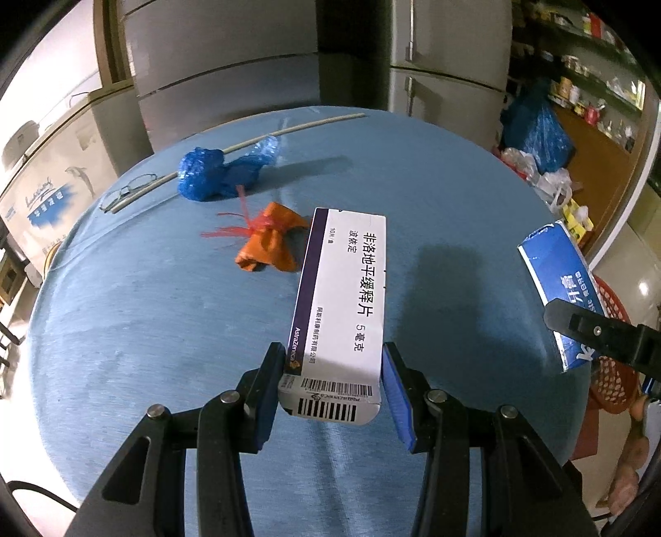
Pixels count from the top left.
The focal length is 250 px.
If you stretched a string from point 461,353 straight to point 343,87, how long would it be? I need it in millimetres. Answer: approx. 1462mm
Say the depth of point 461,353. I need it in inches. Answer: approx. 6.1in
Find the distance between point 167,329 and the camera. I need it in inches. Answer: approx. 6.8in
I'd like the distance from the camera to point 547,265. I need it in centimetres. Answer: approx. 12.0cm
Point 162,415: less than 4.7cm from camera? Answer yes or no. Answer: no
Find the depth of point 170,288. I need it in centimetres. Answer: approx. 19.9cm
